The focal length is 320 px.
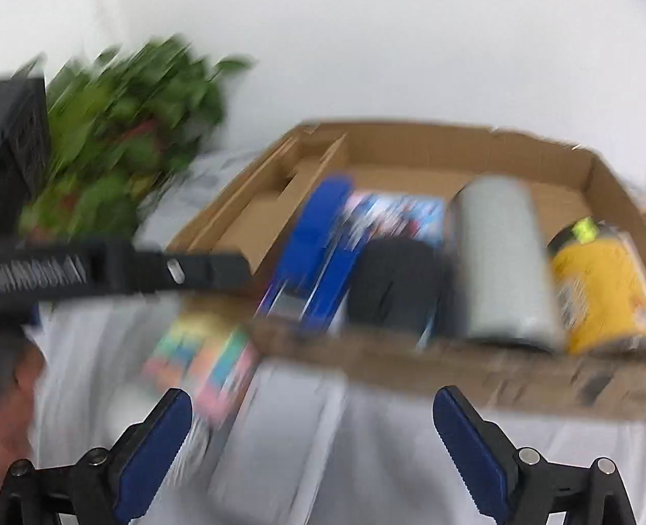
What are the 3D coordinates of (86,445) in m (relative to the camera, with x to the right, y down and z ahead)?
(-0.216, 0.160, 0.191)

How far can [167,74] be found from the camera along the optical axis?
17.48 inches

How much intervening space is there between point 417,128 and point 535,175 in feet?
0.619

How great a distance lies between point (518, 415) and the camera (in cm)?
17.2

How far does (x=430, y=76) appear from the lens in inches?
17.79

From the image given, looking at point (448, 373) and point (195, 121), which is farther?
point (195, 121)

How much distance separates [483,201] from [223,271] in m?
0.201

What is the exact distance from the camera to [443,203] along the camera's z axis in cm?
29.7

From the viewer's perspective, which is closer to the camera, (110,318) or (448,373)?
(448,373)

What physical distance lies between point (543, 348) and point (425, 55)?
493mm

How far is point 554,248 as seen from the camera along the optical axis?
19.9 centimetres

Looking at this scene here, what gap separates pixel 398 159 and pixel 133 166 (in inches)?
17.58

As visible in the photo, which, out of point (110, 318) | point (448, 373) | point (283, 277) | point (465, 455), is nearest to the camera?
point (465, 455)

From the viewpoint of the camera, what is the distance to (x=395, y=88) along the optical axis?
0.488 m

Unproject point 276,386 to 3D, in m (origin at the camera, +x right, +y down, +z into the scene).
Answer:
(-0.033, 0.088, 0.210)

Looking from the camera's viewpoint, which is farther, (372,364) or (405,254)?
(405,254)

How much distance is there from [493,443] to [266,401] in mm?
169

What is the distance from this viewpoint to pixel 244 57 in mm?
519

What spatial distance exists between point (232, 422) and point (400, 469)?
0.400ft

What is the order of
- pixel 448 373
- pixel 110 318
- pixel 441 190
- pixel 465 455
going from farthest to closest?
pixel 441 190 > pixel 110 318 > pixel 448 373 > pixel 465 455

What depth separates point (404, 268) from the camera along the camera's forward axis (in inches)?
8.49

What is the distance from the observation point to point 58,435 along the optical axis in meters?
0.197

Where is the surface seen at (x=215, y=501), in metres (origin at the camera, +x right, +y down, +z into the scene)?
(-0.072, 0.160, 0.159)
